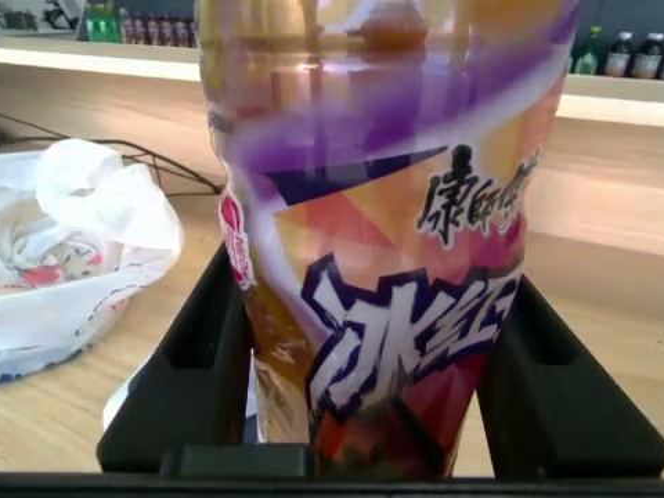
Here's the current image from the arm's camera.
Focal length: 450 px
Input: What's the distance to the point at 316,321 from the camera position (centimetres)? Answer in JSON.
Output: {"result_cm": 7}
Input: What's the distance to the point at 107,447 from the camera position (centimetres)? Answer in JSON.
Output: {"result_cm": 6}
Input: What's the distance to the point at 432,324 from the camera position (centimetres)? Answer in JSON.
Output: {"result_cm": 7}
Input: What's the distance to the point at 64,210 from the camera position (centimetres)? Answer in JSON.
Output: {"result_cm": 38}
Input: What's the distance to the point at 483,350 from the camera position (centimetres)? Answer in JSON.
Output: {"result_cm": 9}
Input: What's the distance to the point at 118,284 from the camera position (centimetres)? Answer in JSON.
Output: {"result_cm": 34}
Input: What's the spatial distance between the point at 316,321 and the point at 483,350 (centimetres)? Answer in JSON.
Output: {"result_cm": 3}
